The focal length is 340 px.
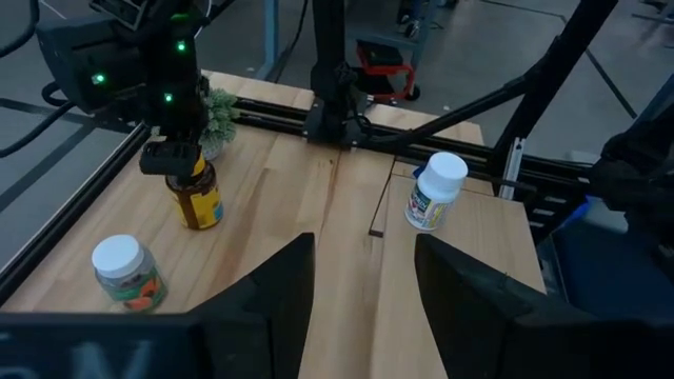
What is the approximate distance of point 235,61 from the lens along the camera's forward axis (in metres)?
2.558

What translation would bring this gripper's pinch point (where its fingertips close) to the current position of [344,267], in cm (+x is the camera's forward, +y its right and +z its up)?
(44.6, -0.1, -10.3)

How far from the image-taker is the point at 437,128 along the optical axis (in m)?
0.705

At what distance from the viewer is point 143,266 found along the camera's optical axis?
16.33 inches

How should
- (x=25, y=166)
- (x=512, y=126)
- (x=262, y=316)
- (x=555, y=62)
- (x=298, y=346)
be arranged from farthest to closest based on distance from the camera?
(x=25, y=166) → (x=512, y=126) → (x=555, y=62) → (x=298, y=346) → (x=262, y=316)

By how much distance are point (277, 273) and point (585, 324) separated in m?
0.056

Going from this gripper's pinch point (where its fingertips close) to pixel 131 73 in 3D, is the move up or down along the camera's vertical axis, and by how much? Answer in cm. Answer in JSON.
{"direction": "up", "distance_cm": 13.2}

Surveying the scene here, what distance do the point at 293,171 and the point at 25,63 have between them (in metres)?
2.695

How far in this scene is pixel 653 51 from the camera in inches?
144.10

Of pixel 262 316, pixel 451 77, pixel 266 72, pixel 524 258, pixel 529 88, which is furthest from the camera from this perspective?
pixel 451 77

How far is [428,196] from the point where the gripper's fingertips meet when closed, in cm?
30.0

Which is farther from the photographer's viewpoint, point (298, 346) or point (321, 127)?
point (321, 127)

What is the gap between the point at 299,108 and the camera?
799 mm

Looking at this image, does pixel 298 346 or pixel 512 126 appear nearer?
pixel 298 346

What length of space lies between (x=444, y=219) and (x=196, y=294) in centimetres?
36.7

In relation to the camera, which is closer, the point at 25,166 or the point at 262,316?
the point at 262,316

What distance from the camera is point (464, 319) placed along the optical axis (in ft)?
0.248

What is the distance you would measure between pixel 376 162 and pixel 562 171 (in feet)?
1.413

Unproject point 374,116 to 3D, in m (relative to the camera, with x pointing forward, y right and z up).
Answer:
(0.844, 0.086, 0.189)

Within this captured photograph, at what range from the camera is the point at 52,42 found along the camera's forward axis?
0.272 meters

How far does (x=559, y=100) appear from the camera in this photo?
2.774 m

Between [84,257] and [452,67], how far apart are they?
2.971 meters

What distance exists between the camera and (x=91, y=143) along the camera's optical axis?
73.20 inches

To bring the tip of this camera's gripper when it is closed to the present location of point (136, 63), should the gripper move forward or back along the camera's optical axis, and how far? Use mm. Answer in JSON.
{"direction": "forward", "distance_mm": 210}

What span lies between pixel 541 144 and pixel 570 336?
266.7 cm

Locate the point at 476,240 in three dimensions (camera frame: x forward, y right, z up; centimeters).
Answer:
(43.7, 17.6, -6.1)

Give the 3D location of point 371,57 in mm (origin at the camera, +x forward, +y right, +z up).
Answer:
(2332, 218, 928)
